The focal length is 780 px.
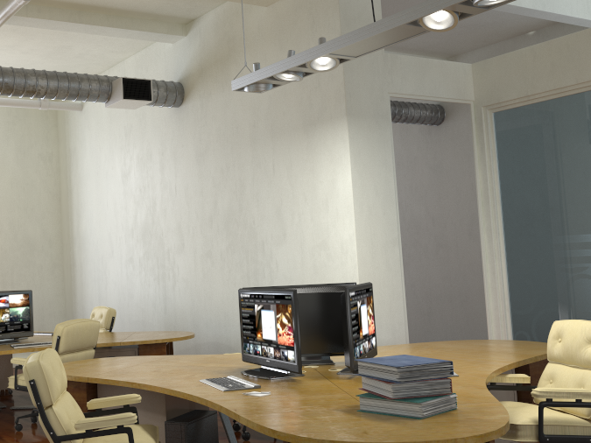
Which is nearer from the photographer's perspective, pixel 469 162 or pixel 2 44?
pixel 2 44

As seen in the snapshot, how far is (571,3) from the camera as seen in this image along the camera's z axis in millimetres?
9671

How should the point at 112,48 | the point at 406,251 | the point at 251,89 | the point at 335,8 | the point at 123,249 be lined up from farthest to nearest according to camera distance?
1. the point at 406,251
2. the point at 123,249
3. the point at 112,48
4. the point at 335,8
5. the point at 251,89

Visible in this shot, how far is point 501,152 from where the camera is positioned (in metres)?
8.30

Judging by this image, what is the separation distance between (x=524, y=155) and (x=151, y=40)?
4502 mm

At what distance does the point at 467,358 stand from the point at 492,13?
5.97 meters

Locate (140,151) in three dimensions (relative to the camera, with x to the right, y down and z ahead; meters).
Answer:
(-2.10, -0.95, 10.39)

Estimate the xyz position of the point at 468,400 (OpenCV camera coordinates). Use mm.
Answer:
(829, 875, 4022)

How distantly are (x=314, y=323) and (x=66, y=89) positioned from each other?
4.55 metres

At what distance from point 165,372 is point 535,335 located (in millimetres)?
4175

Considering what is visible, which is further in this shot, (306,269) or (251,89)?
(306,269)

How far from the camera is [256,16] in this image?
8314 mm

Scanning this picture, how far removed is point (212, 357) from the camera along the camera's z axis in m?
6.13

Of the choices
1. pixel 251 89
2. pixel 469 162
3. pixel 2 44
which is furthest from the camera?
pixel 469 162

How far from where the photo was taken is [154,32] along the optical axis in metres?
9.15

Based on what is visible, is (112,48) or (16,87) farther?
(112,48)

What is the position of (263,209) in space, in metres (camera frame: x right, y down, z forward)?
(-0.35, -0.13, 8.29)

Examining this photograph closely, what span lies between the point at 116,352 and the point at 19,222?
5.08 metres

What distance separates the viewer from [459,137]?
1227 centimetres

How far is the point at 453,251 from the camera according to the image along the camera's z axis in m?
12.4

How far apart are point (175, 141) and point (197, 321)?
227 cm

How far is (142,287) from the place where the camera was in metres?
10.4

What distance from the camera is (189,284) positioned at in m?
9.45
